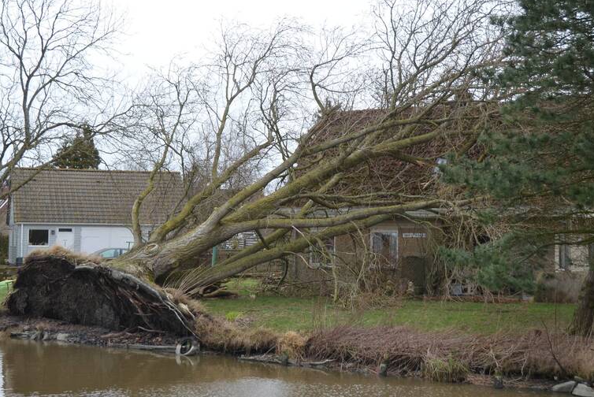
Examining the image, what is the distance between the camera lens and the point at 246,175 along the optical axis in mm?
23672

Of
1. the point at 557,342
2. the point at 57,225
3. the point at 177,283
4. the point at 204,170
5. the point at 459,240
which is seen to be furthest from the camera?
the point at 57,225

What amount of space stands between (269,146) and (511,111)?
9782 millimetres

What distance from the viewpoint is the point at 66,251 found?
16375 millimetres

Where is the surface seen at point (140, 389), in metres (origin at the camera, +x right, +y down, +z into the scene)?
(-2.32, 2.83, 11.18)

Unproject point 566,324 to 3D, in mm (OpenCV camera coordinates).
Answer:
(4857, 2259, 13772)

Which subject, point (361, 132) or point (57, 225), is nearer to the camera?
point (361, 132)

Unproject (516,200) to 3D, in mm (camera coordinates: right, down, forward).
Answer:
(3542, 29, 12263)

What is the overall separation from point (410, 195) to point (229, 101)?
6.01 metres

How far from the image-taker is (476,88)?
16520 millimetres

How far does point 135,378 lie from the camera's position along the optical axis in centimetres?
1205

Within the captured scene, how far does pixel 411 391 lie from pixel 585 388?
2440mm

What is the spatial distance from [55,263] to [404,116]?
897cm

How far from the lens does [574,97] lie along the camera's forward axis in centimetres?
1201

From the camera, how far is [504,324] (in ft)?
45.6

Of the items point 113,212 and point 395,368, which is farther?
point 113,212

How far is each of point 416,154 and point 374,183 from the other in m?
1.43

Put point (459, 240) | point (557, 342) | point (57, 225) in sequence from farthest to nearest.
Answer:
point (57, 225) → point (459, 240) → point (557, 342)

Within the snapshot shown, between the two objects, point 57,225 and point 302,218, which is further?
point 57,225

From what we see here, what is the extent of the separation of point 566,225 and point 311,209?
8.53 meters

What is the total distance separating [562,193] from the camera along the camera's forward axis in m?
11.5

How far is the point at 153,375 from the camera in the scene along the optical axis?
12.3 metres

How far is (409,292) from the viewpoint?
63.6 feet
